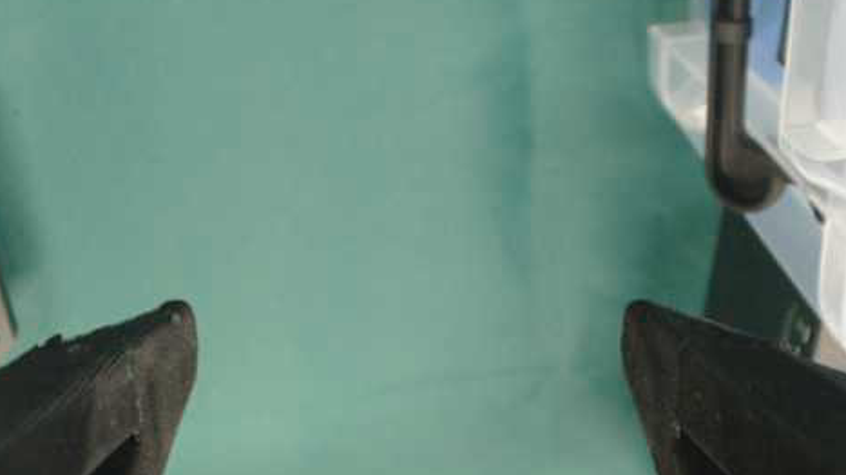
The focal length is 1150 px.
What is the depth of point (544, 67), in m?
0.382
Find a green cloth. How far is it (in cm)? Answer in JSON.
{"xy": [377, 220], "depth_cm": 40.4}
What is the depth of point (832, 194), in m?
0.240
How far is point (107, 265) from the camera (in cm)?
40.3
